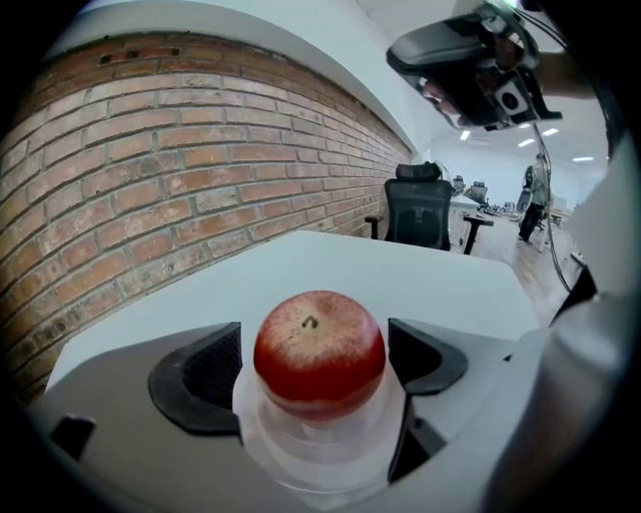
The z-distance from the camera to the spot at pixel (405, 147) is 1653 mm.
The camera is separated from the apple at (317, 350) by 63 mm.
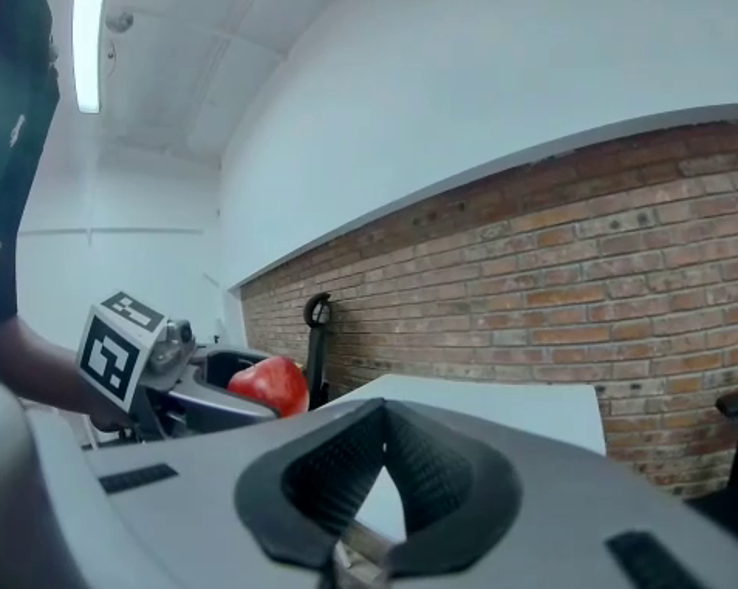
The z-distance from the camera to the apple at (269, 385) is 199 mm.
The camera is separated from the spot at pixel (257, 108) by 1567 mm.
